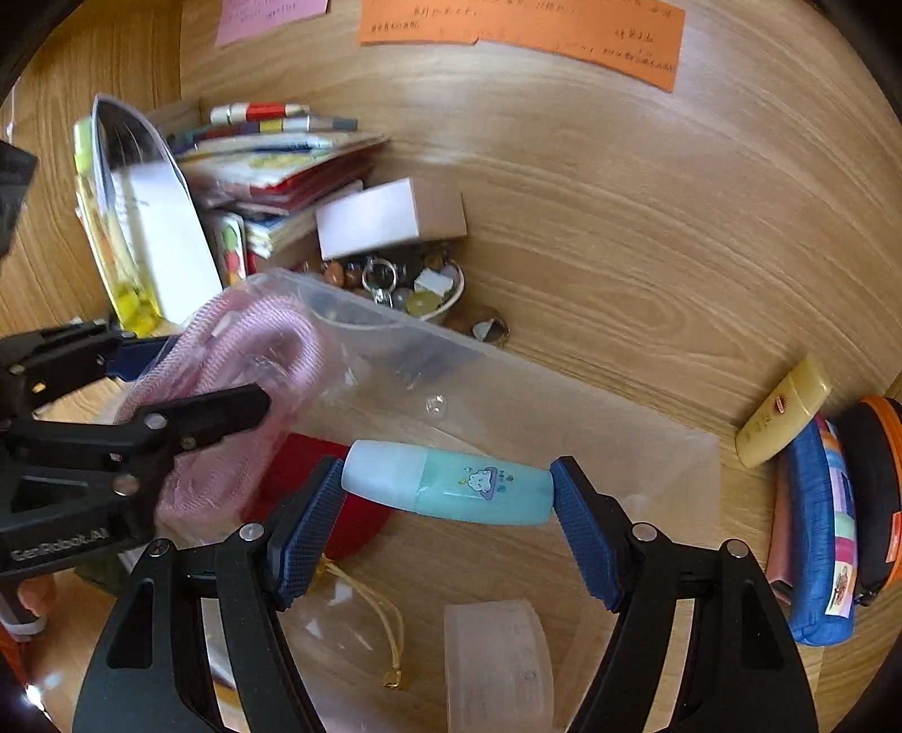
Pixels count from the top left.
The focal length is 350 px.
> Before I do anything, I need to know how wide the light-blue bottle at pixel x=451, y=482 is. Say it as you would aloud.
one inch
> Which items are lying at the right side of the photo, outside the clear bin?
A yellow bottle, a blue pouch and a black pouch with orange trim
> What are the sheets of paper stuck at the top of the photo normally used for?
Writing notes or reminders
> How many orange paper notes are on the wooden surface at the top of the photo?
Two, side by side
